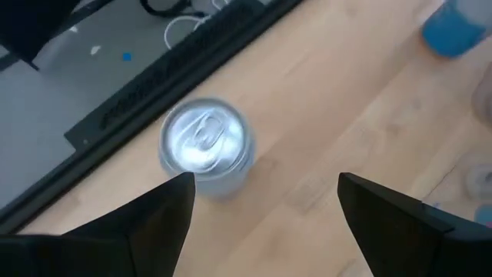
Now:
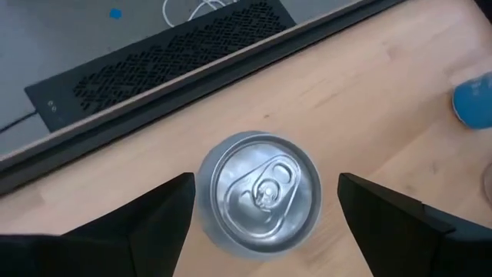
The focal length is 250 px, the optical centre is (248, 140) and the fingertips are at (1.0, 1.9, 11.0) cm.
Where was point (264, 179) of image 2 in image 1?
[200, 130]
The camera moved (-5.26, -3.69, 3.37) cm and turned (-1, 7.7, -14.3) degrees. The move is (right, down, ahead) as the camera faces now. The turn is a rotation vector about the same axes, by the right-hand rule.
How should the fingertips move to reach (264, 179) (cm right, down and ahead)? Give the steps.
In image 1: (200, 130)
Lens distortion: small
Corrected for the turn = (200, 130) rotated by (1, -7.7, 14.3) degrees = (169, 109)
Disparity in x = 169 - 264 = -95 px
Pixels from centre = 169 - 248 = -79 px
Depth = (focal length * move right - pixels from centre * move ahead) / disparity = (250 * (-5.26) - (-79) * 3.37) / (-95) = (-1315 - (-266.23)) / (-95) = -1048.77 / (-95) = 11.0 cm
Right of the camera = (x - centre x) * depth / focal length = (264 - 248) * 11.0 / 250 = 0.7 cm
Down from the camera = (y - centre y) * depth / focal length = (179 - 140) * 11.0 / 250 = 1.7 cm
From the fingertips = (right, down, depth) - fingertips = (0.7, 1.7, 11.0) - (1.0, 1.9, 11.0) = (-0.3, -0.2, 0.0) cm
Between the fingers? yes
